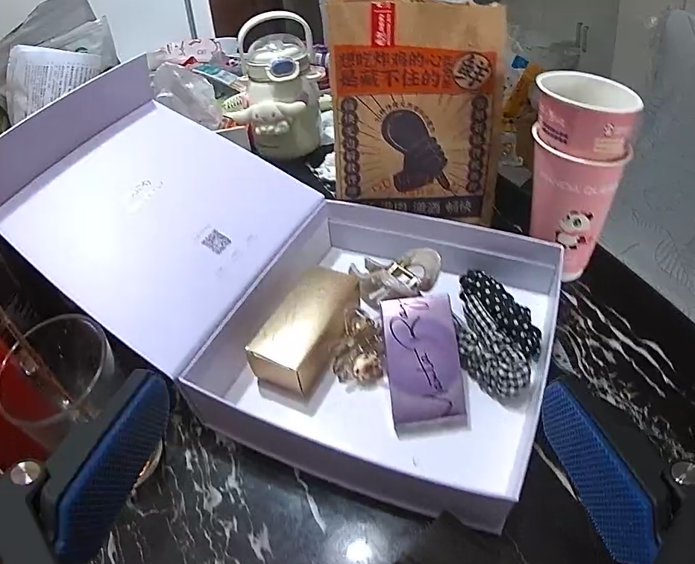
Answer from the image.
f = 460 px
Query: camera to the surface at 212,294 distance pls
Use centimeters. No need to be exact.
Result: About 33 cm.
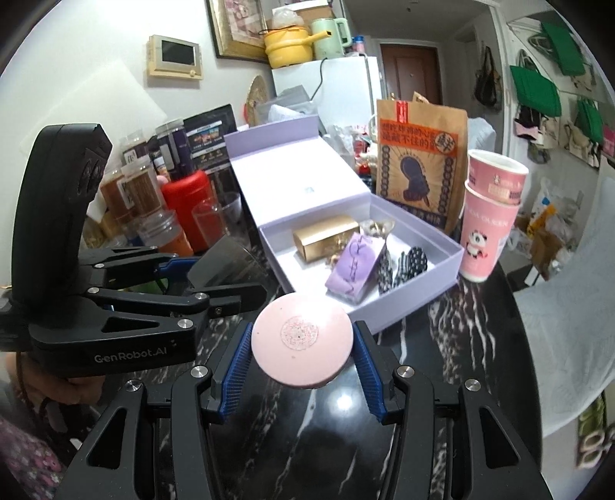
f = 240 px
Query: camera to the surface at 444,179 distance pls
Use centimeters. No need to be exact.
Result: About 31 cm.
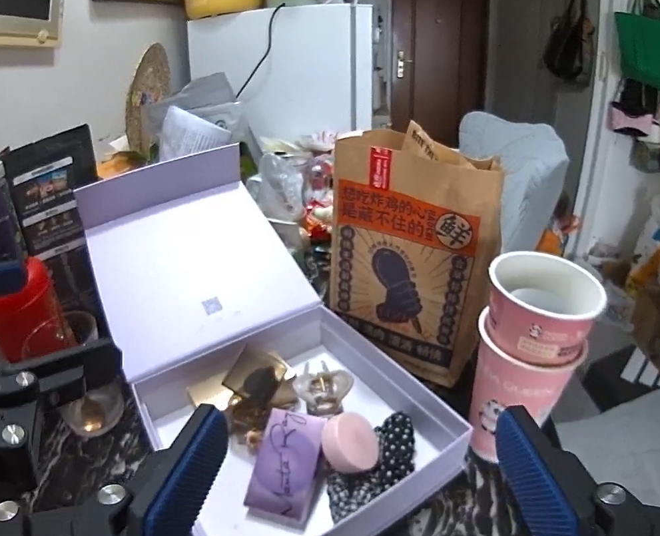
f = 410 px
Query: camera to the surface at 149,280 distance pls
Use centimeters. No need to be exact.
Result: About 42 cm.
